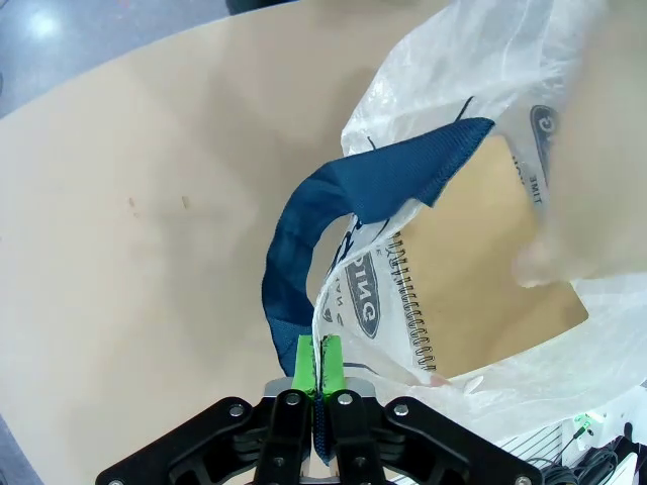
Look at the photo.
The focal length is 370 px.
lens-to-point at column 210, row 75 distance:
34.7 centimeters
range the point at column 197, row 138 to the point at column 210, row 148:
1.7 centimeters
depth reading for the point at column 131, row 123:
33.5 centimeters
